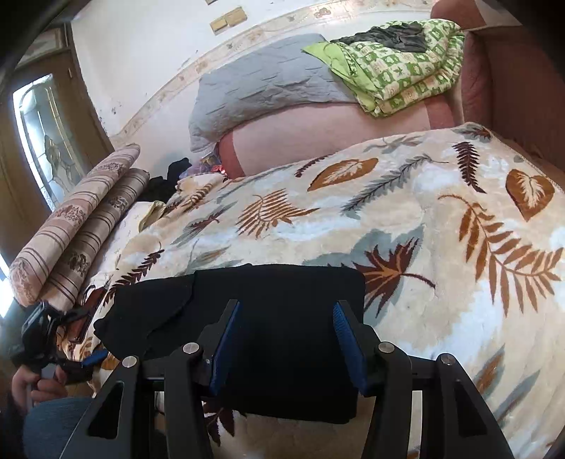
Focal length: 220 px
Am I right that pixel (185, 112) is closer to the camera than pixel (383, 296), or not? Write 1 for yes and 0 for no.
0
Depth check: is pixel (194, 164) in front of pixel (317, 382) from the camera's point of view? Write 1 for yes and 0 for no.
0
What's the camera's distance to pixel (270, 425)? (in centimeters)
12.2
How distant is pixel (158, 210) from pixel (317, 382)? (in centimeters)
74.8
How distant is pixel (185, 112) from pixel (270, 425)? (in centimeters)
121.6
the depth at pixel (158, 210)? (in centimeters)
66.1
